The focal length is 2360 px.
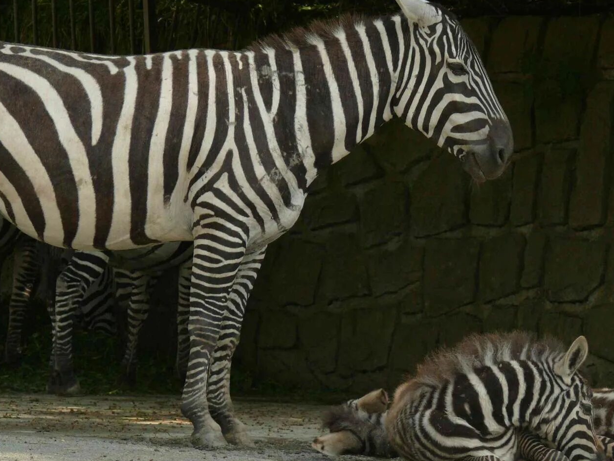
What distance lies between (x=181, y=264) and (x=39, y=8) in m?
3.95

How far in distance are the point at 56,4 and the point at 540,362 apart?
10574mm

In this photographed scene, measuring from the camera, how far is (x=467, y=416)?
1125cm

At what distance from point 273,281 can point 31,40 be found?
3240 mm

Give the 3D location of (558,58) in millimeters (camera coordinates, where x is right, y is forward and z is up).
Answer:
(1885, 17701, 1284)

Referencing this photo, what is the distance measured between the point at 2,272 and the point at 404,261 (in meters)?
6.03

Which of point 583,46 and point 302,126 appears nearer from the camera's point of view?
point 302,126

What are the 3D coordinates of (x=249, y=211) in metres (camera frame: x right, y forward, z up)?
(-0.31, 12.47, 0.10)

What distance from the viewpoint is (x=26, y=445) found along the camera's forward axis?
36.8 feet

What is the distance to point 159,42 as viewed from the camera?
21033mm

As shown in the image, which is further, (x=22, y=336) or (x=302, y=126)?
(x=22, y=336)

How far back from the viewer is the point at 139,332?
19.7 metres

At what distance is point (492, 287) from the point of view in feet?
60.2

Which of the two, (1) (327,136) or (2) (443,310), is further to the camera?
(2) (443,310)

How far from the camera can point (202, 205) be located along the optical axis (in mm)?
12421

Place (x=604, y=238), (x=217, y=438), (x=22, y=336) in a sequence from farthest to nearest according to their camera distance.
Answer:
(x=22, y=336) → (x=604, y=238) → (x=217, y=438)

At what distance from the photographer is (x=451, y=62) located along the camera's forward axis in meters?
13.1

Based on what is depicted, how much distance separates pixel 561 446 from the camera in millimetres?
11268

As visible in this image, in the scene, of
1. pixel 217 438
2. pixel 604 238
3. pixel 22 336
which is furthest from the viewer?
pixel 22 336

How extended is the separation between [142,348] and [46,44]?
2.92m

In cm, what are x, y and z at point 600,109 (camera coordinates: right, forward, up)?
(215, 1731, 88)

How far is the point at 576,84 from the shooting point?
17.3 meters

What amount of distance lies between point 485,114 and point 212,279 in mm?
1864
